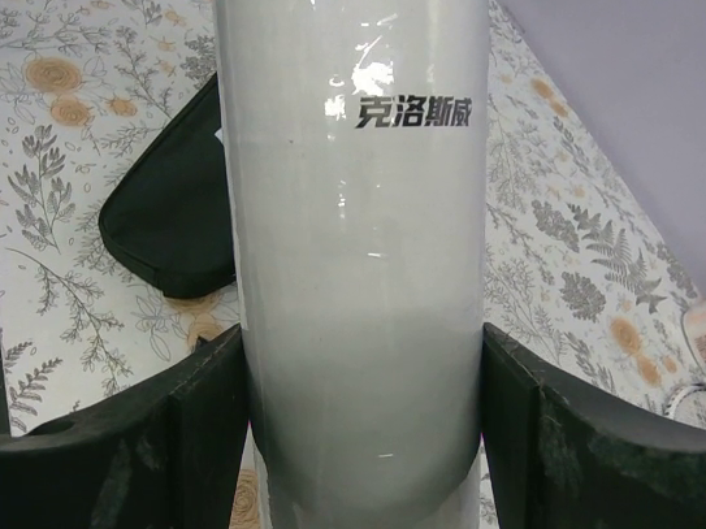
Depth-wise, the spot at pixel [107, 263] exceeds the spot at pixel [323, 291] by 25.1 cm.
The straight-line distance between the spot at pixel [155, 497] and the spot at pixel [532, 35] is 86.3 cm.
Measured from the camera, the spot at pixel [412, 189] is 9.2 cm away.
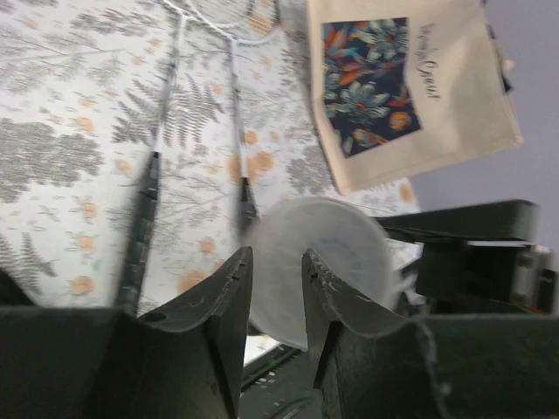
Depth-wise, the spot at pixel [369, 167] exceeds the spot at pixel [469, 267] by 31.5 cm.
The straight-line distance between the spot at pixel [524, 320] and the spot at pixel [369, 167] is 51.8 cm.
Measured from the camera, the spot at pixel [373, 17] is 53.9 cm away.
